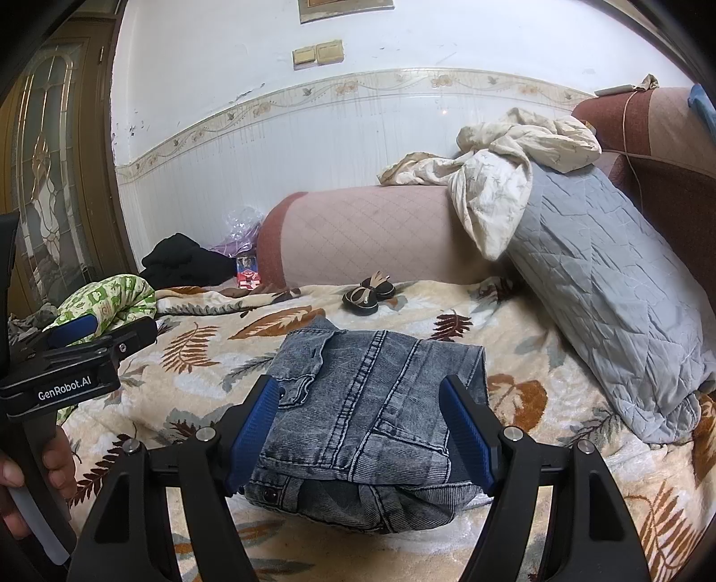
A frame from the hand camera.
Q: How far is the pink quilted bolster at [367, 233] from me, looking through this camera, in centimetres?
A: roughly 58.5 cm
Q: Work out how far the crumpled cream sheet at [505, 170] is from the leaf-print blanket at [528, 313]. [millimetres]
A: roughly 272 mm
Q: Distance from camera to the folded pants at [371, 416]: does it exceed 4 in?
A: yes
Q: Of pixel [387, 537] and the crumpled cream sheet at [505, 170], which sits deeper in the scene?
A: the crumpled cream sheet at [505, 170]
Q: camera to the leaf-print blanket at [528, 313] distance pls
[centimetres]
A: roughly 41.0 cm
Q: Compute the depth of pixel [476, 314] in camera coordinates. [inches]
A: roughly 17.4 in
